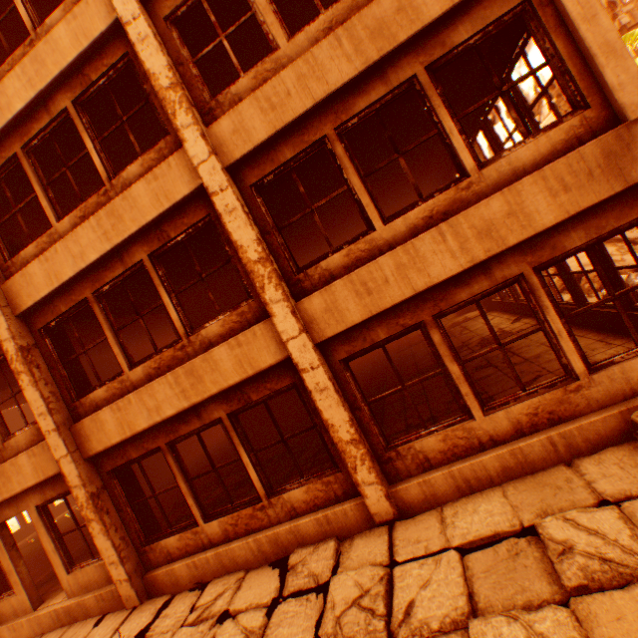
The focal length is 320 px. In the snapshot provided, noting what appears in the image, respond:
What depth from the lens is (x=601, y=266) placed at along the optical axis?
214 inches

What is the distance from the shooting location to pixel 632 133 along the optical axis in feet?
12.1

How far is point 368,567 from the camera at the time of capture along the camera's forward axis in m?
3.92

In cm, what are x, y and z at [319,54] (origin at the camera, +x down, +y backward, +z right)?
(-365, -440, 1)

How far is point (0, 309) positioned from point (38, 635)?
6.59m

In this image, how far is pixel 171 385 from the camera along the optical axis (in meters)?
5.40

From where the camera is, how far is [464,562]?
345cm

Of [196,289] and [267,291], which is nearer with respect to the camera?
[267,291]

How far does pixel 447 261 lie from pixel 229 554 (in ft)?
19.3

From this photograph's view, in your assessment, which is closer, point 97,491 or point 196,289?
point 97,491

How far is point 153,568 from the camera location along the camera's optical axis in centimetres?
598

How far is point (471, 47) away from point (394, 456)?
5698mm

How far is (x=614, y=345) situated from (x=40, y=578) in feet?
47.9

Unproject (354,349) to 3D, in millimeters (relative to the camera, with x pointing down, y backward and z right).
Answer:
(455, -4770, 529)

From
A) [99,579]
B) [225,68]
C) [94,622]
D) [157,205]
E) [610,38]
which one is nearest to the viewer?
[610,38]

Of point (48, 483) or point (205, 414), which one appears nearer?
point (205, 414)

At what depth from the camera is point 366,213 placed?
4582 millimetres

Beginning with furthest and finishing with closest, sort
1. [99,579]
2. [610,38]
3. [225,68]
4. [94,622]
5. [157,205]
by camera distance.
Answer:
[225,68]
[99,579]
[94,622]
[157,205]
[610,38]

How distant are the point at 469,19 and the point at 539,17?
817 millimetres

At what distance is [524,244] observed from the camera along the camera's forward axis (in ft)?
13.6

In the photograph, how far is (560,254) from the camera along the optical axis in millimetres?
4074

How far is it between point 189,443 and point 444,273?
14.6 m

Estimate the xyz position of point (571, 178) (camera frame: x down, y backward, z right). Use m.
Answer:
(-1.70, -3.86, 3.06)
